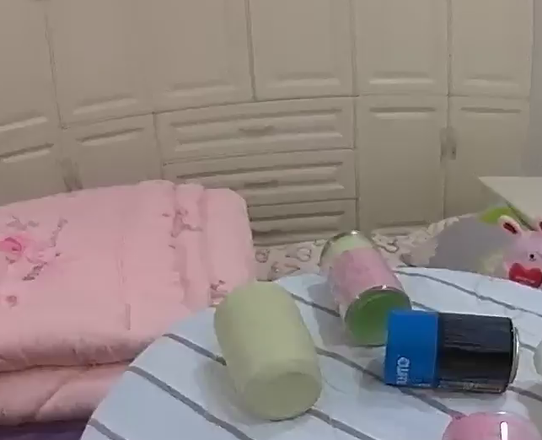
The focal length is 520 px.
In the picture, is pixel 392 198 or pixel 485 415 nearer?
pixel 485 415

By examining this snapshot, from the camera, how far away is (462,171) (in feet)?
7.037

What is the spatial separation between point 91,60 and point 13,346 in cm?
142.3

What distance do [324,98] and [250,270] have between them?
40.52 inches

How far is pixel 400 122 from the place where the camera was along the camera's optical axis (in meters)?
2.072

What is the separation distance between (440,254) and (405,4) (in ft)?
3.601

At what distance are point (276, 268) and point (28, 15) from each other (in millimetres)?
1447

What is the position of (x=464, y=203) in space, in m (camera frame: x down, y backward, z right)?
(-0.096, -2.192, 0.847)

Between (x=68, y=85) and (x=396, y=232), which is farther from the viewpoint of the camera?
(x=396, y=232)

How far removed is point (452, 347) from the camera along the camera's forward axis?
38.2 cm

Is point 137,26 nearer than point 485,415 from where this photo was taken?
No

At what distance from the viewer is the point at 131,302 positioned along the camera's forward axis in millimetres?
968

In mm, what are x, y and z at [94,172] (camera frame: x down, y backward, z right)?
(-220, -2086, -729)

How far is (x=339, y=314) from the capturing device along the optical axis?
0.527 m

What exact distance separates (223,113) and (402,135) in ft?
2.377

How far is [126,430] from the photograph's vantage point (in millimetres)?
389

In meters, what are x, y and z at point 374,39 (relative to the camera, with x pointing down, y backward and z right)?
(-0.730, -1.952, 0.392)

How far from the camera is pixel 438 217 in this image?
2.209 metres

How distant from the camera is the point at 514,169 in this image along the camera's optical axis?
2144mm

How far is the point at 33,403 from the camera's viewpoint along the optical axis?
843 mm

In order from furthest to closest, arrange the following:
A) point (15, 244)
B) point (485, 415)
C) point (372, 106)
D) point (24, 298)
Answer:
point (372, 106) > point (15, 244) > point (24, 298) > point (485, 415)

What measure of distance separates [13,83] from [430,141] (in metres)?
1.740

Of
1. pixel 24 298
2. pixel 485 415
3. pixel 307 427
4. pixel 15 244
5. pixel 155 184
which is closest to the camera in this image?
pixel 485 415
